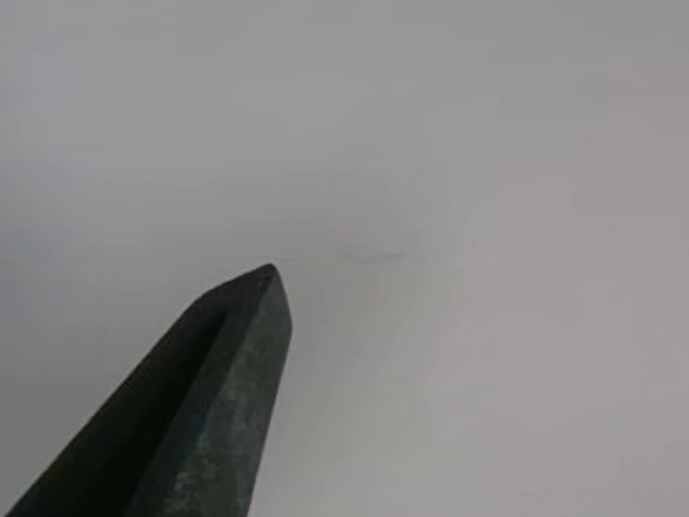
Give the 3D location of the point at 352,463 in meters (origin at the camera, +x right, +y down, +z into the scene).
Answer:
(0.003, 0.052, 0.281)

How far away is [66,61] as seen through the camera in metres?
0.312

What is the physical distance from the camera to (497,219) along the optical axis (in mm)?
295

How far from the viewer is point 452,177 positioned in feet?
0.981

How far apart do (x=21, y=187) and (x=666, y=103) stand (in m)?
0.173

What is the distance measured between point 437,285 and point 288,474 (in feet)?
0.202

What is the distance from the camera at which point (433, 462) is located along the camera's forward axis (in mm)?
280

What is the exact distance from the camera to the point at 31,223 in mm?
301

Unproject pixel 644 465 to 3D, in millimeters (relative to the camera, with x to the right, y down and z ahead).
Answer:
(79, 55, 276)

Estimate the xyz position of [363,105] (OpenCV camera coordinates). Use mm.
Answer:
(7, -41, 305)

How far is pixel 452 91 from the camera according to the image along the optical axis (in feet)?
1.002

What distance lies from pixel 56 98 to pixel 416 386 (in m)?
0.120

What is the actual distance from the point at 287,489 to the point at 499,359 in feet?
0.207

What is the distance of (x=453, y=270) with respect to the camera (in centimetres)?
29.2

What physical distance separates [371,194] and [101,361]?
8.0cm

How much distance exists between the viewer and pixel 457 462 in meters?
0.279

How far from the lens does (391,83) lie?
1.006ft

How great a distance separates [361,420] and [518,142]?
8.7cm
